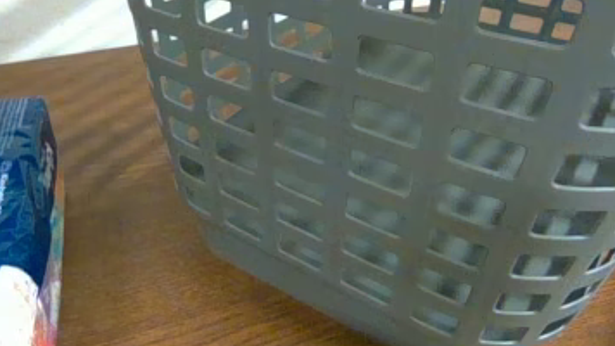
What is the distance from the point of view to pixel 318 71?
0.199 meters

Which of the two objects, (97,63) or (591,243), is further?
(97,63)

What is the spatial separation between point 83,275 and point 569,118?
0.268 m

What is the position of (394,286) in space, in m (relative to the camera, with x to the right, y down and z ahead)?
(0.036, 0.049, 0.246)

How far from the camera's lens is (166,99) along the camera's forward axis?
25.8 cm

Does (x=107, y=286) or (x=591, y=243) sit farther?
(x=107, y=286)

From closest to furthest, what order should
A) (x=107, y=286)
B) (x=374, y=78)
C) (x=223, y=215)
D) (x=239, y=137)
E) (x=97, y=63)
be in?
(x=374, y=78)
(x=239, y=137)
(x=223, y=215)
(x=107, y=286)
(x=97, y=63)

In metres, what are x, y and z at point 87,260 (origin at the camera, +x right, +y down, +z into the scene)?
(-0.136, 0.054, 0.330)

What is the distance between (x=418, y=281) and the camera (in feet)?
0.777

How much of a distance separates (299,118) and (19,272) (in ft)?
0.460

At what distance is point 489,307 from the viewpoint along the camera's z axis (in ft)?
0.744

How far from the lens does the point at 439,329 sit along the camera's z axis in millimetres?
256

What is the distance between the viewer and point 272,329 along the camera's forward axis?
299mm

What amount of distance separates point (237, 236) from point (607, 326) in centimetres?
20.4

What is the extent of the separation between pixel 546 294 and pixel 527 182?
0.063 metres

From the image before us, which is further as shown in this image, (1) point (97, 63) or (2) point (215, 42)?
(1) point (97, 63)

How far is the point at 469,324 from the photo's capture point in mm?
238

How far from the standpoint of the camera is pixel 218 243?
0.319 metres

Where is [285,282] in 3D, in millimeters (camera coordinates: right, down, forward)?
(-12, 60, 304)

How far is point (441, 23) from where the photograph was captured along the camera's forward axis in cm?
16.2

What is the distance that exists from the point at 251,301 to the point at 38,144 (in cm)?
15.3

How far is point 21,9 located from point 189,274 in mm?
368

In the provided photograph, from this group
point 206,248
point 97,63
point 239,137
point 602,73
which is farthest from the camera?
point 97,63
